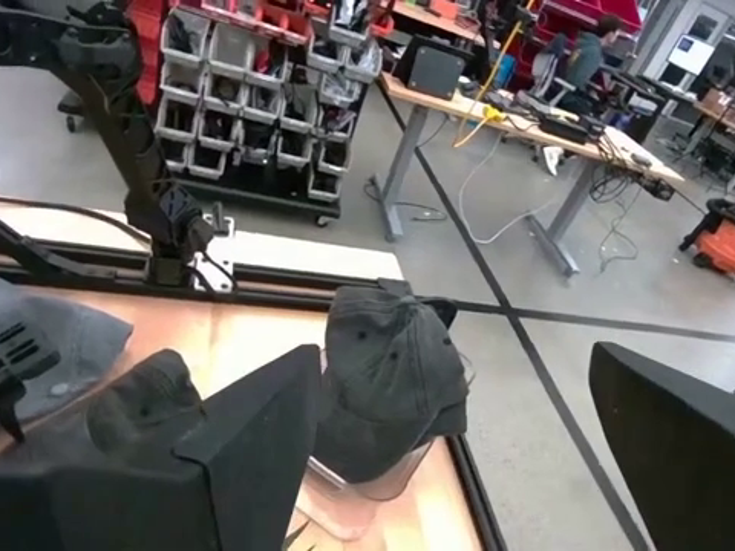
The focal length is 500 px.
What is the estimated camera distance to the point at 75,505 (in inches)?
1.59

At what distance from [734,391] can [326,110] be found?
255.6 cm

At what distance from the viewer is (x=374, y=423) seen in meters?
0.50

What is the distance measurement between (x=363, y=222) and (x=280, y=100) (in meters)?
0.77

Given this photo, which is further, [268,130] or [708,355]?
[708,355]

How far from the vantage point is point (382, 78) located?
89.45 inches

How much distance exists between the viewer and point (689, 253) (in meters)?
3.95

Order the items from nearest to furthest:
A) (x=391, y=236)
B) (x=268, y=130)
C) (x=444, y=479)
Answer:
(x=444, y=479)
(x=268, y=130)
(x=391, y=236)

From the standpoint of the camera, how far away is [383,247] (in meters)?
2.57

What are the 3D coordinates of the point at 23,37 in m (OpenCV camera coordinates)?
(-0.235, -0.164, 0.354)

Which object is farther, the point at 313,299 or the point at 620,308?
the point at 620,308

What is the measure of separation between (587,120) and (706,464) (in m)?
3.04

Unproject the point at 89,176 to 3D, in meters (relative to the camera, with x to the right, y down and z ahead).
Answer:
(-1.205, -0.431, 2.228)

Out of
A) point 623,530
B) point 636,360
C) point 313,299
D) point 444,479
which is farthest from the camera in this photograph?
point 623,530

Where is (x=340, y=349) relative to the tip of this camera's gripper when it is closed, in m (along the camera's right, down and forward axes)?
(-0.047, 0.063, 0.438)

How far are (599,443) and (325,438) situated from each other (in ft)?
6.02

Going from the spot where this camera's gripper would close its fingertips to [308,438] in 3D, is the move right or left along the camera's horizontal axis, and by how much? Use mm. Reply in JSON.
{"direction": "left", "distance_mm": 30}

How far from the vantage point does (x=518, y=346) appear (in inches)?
90.84

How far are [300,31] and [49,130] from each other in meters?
1.30

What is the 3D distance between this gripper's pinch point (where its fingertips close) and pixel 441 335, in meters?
0.44

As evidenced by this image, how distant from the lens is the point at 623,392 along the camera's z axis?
86 millimetres

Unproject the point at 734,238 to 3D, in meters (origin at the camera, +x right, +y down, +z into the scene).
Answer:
(2.921, -0.300, 3.668)

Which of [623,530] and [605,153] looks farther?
[605,153]

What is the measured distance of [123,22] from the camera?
416 mm

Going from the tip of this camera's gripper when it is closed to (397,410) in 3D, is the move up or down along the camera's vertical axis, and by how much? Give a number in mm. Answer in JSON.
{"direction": "down", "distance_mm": 119}

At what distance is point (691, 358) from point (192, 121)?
2915mm

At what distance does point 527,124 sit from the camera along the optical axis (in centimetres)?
242.9
